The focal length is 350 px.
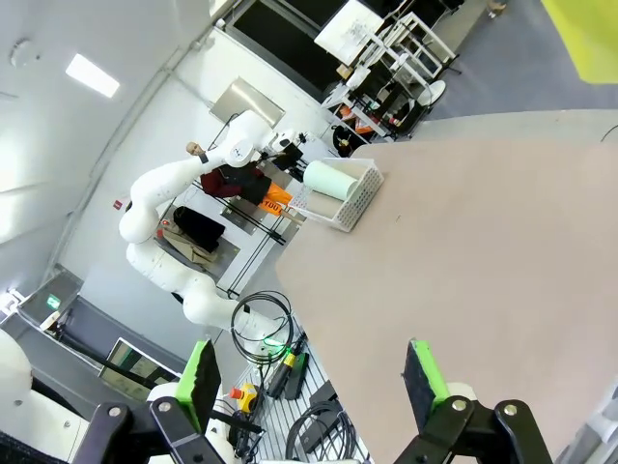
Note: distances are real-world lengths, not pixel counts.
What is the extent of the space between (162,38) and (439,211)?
3.613m

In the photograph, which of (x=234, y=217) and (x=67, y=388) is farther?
(x=234, y=217)

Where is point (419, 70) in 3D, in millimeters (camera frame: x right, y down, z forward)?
(1133, -1816, 3212)

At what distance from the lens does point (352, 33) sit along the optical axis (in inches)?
113.92

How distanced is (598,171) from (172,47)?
4.225 metres

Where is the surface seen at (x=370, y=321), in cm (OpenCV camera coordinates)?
(11.7, 14.7, 66.6)

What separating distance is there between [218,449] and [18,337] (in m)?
2.944

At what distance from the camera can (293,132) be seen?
1069 mm

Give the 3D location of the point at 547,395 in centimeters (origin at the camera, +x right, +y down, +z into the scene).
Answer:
(26.5, 16.8, 30.5)

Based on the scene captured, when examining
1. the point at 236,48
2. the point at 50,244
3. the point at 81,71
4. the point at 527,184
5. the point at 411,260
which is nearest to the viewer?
the point at 527,184

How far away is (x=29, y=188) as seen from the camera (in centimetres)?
240.9

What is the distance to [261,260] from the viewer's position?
4555 mm

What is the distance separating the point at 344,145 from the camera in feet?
12.935

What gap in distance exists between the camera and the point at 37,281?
11.898ft

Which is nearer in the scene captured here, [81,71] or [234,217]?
[81,71]

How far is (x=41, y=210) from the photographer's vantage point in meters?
2.840

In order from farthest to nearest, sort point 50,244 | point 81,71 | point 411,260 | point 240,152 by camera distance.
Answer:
point 50,244, point 81,71, point 240,152, point 411,260

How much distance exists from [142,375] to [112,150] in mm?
3529

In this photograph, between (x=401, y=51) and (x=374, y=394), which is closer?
(x=374, y=394)

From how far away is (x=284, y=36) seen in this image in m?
4.104

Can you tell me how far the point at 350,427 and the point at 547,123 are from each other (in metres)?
1.902

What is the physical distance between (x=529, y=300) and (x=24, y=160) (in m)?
3.180

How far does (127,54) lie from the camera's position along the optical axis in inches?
104.13
